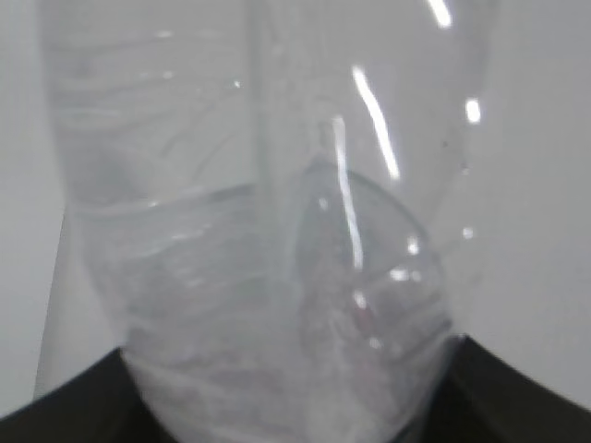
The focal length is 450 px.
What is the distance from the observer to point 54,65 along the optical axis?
1.390ft

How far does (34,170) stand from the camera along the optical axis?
1.358 ft

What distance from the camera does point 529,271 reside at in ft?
1.005

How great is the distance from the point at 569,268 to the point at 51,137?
0.447m

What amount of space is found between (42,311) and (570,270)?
0.433 metres

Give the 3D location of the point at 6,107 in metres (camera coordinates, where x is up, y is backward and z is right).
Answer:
(0.081, -0.381, -0.243)

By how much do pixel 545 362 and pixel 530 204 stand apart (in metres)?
0.103

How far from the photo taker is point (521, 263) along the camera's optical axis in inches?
12.13

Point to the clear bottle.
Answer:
(277, 185)

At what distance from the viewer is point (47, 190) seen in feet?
1.414

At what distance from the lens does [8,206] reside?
380 millimetres

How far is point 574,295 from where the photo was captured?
0.295 meters

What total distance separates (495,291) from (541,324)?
3.4 cm

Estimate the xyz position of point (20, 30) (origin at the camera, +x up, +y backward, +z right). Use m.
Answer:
(0.153, -0.401, -0.244)

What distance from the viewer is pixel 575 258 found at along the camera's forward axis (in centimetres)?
29.8

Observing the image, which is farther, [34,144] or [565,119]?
[34,144]

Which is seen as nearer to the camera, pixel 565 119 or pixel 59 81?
pixel 565 119
